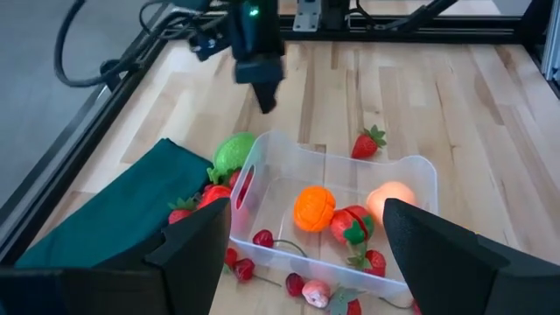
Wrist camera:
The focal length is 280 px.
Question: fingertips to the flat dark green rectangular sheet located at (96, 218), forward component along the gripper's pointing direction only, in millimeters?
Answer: roughly 217 millimeters

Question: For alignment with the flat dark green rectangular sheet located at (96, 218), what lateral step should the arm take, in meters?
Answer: 0.25 meters left

